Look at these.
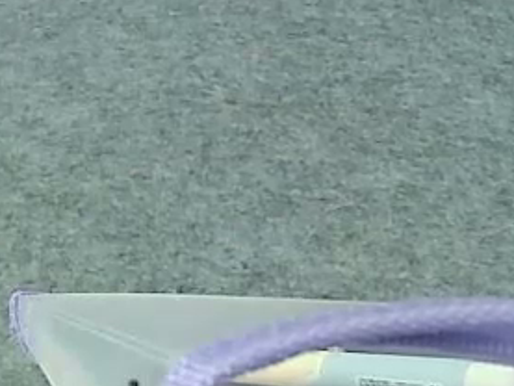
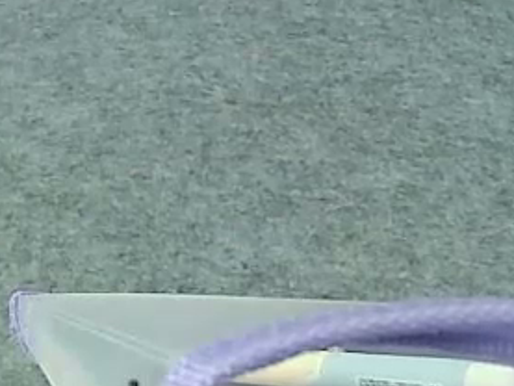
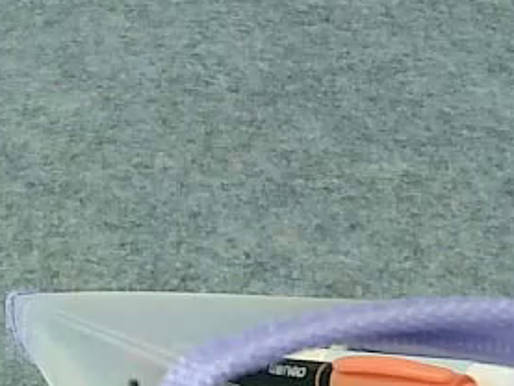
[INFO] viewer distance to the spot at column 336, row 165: 39.7 centimetres
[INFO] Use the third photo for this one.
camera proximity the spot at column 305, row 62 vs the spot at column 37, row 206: The spot at column 37, row 206
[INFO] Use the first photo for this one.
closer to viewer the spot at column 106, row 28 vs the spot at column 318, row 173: The spot at column 318, row 173
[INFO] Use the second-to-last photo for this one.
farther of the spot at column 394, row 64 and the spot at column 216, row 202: The spot at column 394, row 64
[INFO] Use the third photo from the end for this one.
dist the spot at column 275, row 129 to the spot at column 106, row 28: 11.7 centimetres
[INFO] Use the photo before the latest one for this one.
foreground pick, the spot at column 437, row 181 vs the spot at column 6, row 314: The spot at column 6, row 314
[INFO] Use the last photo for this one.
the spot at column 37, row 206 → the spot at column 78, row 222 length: 2.0 centimetres
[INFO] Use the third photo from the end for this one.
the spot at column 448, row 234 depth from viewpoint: 38.1 centimetres
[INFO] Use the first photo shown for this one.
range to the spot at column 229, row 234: 37.0 centimetres
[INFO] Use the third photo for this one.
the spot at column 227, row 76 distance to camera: 43.6 centimetres
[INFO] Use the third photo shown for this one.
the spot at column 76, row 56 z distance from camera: 43.6 centimetres
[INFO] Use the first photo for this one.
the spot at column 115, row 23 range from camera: 46.9 centimetres
